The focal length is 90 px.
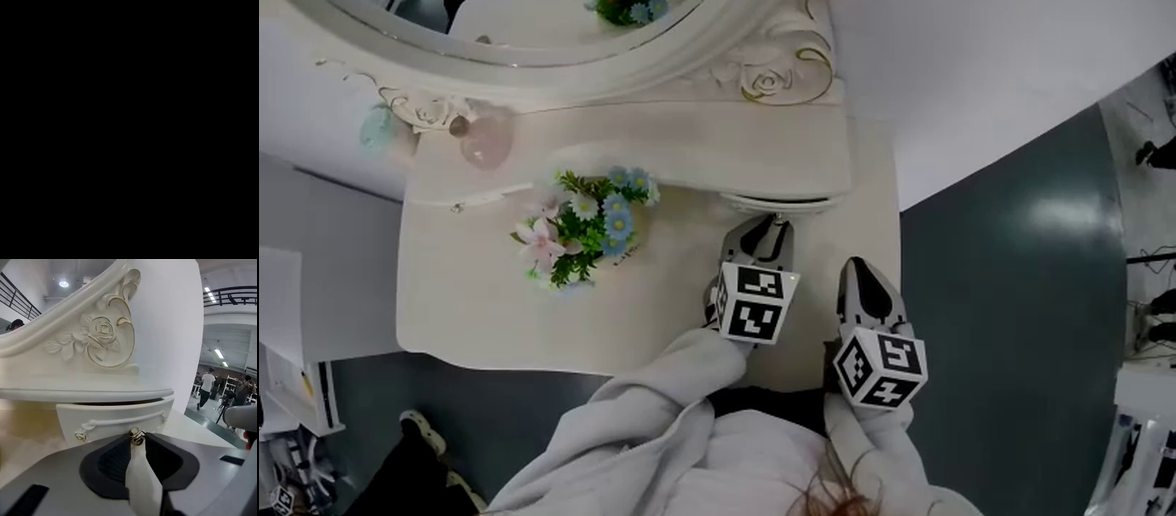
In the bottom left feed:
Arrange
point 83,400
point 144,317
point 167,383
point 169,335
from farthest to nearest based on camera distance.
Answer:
point 167,383
point 169,335
point 144,317
point 83,400

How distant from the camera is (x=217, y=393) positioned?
315.4 cm

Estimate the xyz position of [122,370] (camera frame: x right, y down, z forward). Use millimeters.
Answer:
(-14, -44, 223)

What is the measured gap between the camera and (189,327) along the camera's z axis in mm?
324

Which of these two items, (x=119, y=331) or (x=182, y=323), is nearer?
(x=119, y=331)

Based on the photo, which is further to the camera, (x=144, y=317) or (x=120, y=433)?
(x=144, y=317)

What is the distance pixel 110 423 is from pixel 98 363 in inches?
5.67

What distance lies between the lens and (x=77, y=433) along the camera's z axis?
0.311 feet

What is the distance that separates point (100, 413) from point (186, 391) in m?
0.53

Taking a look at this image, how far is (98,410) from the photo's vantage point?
0.10 m

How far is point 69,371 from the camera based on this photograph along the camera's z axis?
17.5cm

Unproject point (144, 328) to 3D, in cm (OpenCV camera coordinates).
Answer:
(4.6, -19.0, 24.6)

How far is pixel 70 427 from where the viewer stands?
9.2cm

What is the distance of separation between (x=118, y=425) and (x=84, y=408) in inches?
1.82

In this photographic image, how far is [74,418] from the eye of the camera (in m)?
0.09

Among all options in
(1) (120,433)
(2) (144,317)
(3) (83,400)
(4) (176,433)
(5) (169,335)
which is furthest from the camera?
(5) (169,335)

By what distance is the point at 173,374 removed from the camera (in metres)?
0.36

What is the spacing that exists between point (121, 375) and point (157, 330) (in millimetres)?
212

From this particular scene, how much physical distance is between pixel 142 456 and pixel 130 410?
0.250 ft

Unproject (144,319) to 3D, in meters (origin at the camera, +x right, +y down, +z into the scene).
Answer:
(0.045, -0.219, 0.237)

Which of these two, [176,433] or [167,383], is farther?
[167,383]

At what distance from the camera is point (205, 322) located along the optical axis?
1.47m

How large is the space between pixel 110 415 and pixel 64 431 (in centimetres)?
6.6
